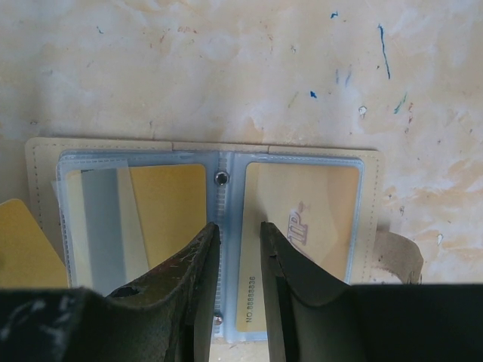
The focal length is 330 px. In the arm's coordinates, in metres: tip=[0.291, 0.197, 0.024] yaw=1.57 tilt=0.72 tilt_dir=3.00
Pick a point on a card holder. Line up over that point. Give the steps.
Card holder: pixel (118, 144)
Where the gripper would land: (239, 224)
Gap right in the image ≈ -0.054 m
Gap up in the image ≈ 0.037 m
Image right, in the arm's axes = (cos(yaw), sin(yaw)) = (cos(1.57), sin(1.57)) = (0.001, 1.000)
Image up, in the arm's axes = (-sin(yaw), cos(yaw)) = (-1.000, 0.001)
Move = gap right × image right + gap up × image up = -0.054 × (0.001, 1.000) + 0.037 × (-1.000, 0.001) = (-0.037, -0.054) m
Goal = tip + move = (0.291, 0.197) + (-0.037, -0.054) = (0.254, 0.143) m
Distance to move = √((-0.037)² + (-0.054)²) = 0.065 m
Already lined up (within 0.02 m)? 0.065 ≥ 0.02, so no
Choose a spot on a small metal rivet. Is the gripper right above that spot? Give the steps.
Small metal rivet: pixel (220, 179)
Where the gripper would land: (239, 224)
Gap right in the image ≈ -0.009 m
Gap up in the image ≈ 0.022 m
Image right, in the arm's axes = (cos(yaw), sin(yaw)) = (cos(1.57), sin(1.57)) = (0.001, 1.000)
Image up, in the arm's axes = (-sin(yaw), cos(yaw)) = (-1.000, 0.001)
Move = gap right × image right + gap up × image up = -0.009 × (0.001, 1.000) + 0.022 × (-1.000, 0.001) = (-0.022, -0.009) m
Goal = tip + move = (0.291, 0.197) + (-0.022, -0.009) = (0.269, 0.188) m
Distance to move = √((-0.022)² + (-0.009)²) = 0.024 m
Lined up (within 0.02 m)? 0.024 ≥ 0.02, so no
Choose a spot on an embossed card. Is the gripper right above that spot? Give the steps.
Embossed card: pixel (307, 204)
Where the gripper would land: (239, 224)
Gap right in the image ≈ 0.033 m
Gap up in the image ≈ 0.008 m
Image right, in the arm's axes = (cos(yaw), sin(yaw)) = (cos(1.57), sin(1.57)) = (0.001, 1.000)
Image up, in the arm's axes = (-sin(yaw), cos(yaw)) = (-1.000, 0.001)
Move = gap right × image right + gap up × image up = 0.033 × (0.001, 1.000) + 0.008 × (-1.000, 0.001) = (-0.008, 0.033) m
Goal = tip + move = (0.291, 0.197) + (-0.008, 0.033) = (0.283, 0.230) m
Distance to move = √((-0.008)² + 0.033²) = 0.034 m
Lined up (within 0.02 m)? 0.034 ≥ 0.02, so no
